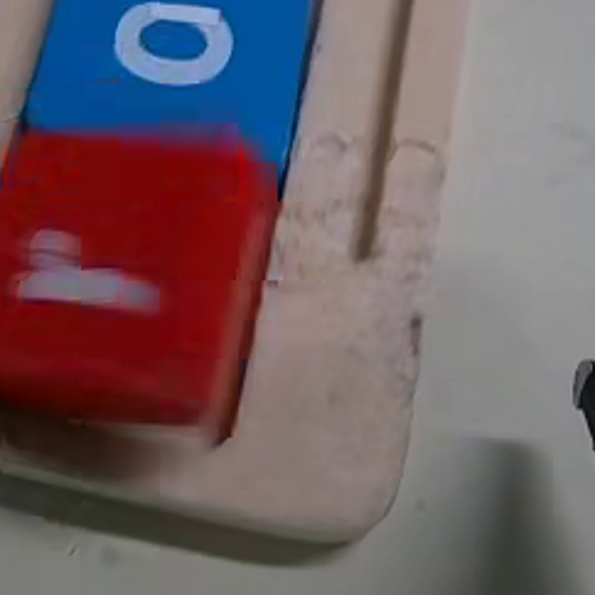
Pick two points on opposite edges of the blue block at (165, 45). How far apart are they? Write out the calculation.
Actual size ~ 2.9 cm
Edges: (53, 22), (301, 73)
Apparent size = sqrt((301 - 53)**2 + (73 - 22)**2) = 253 px
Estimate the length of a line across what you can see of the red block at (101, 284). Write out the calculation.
Actual size ~ 3.1 cm
Edges: (76, 416), (130, 139)
Apparent size = sqrt((130 - 76)**2 + (416 - 139)**2) = 282 px
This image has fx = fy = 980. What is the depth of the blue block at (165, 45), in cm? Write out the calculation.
Depth = focal length * actual size / apparent size = 980 * 2.9 / 253 = 11.2 cm
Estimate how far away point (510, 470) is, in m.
0.104
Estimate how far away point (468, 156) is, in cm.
11.8
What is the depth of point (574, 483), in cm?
10.4
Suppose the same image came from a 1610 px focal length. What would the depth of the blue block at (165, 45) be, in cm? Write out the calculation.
Depth = focal length * actual size / apparent size = 1610 * 2.9 / 253 = 18.5 cm
